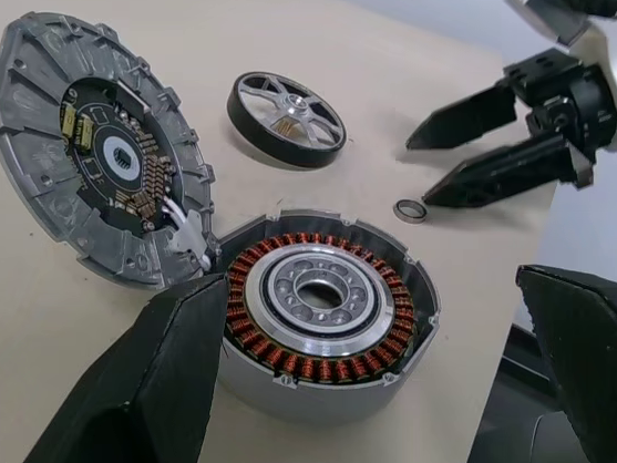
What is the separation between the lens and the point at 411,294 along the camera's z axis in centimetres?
17.2

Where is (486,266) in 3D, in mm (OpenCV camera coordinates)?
(91, 18, 221)

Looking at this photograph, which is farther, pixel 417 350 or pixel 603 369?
pixel 417 350

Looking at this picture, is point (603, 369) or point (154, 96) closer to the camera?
point (603, 369)

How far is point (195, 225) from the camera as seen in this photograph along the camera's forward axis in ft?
0.50

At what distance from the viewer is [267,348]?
0.446 feet

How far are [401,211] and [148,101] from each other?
0.14m

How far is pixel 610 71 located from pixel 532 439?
0.25 m

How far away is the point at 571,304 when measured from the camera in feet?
0.26

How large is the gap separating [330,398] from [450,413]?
5.5 centimetres

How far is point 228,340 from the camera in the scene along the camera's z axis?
0.449 ft

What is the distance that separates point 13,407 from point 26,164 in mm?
75

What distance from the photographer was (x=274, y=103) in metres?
0.27

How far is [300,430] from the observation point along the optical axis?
141mm

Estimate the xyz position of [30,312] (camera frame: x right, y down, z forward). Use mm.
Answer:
(-93, 27, 148)

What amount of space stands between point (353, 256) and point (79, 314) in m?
0.10

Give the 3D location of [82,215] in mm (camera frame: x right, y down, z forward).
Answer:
(-57, -4, 111)

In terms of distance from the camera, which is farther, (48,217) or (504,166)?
(504,166)

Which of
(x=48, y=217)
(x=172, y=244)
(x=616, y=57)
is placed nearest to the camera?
(x=48, y=217)

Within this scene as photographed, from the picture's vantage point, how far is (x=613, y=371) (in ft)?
0.22

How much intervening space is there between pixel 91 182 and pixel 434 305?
4.79 inches

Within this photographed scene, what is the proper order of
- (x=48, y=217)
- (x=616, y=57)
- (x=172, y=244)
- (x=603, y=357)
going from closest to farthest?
(x=603, y=357) → (x=48, y=217) → (x=172, y=244) → (x=616, y=57)

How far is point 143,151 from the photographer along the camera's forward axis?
0.480ft
